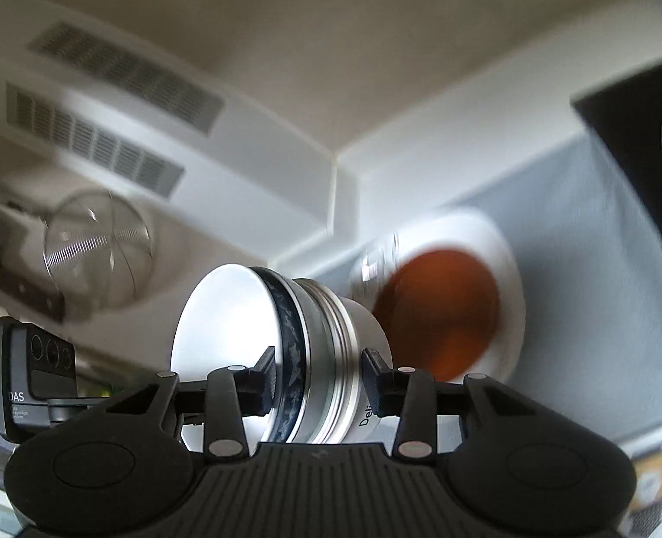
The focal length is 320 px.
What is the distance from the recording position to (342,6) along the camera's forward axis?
0.28 m

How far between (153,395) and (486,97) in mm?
461

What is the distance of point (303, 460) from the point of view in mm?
52

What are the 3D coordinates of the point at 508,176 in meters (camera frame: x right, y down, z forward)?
(0.194, -0.103, 0.306)

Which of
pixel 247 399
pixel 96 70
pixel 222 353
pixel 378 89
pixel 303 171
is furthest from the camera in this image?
pixel 303 171

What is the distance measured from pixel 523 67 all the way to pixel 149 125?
1.518 ft

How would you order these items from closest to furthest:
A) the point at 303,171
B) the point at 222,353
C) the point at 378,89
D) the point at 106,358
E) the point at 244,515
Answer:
the point at 244,515 → the point at 222,353 → the point at 106,358 → the point at 378,89 → the point at 303,171

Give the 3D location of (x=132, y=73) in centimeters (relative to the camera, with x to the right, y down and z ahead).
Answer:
(-24.5, -24.6, 28.9)

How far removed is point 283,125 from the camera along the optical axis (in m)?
0.46

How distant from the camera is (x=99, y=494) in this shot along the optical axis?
0.111ft

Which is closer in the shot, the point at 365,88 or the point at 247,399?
the point at 247,399

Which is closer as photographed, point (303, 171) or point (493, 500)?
point (493, 500)

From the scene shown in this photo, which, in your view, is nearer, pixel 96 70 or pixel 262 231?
pixel 96 70

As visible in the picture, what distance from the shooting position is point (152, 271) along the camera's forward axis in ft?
1.31

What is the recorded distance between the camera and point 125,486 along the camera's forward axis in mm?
38

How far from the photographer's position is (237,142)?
0.39 m

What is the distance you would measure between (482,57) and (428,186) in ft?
0.64

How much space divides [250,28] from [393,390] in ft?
1.33

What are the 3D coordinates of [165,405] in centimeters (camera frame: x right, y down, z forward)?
(-4.1, 3.3, 6.7)

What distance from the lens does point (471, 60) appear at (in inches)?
12.62

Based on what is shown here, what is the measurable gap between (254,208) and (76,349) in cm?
31.0

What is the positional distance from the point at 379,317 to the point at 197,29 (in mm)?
416

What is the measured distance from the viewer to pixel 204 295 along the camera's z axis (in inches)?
6.97
